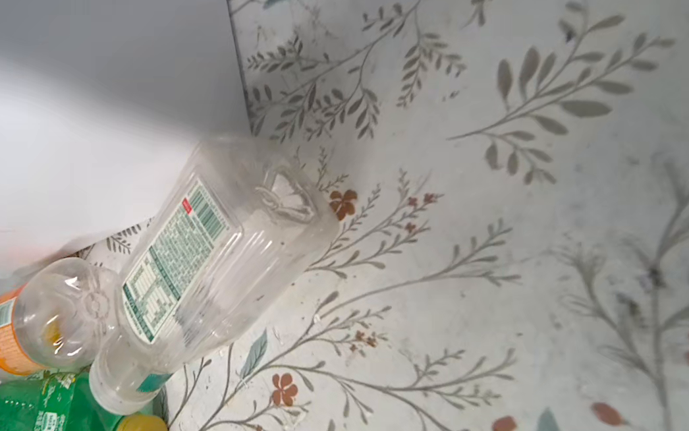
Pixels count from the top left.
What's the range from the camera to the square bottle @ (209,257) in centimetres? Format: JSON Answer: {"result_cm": 16.1}
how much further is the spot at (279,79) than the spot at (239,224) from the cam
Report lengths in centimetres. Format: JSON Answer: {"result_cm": 7.7}
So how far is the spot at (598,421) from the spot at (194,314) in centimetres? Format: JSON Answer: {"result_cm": 14.4}
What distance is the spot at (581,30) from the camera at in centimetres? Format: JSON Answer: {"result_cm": 18.2}
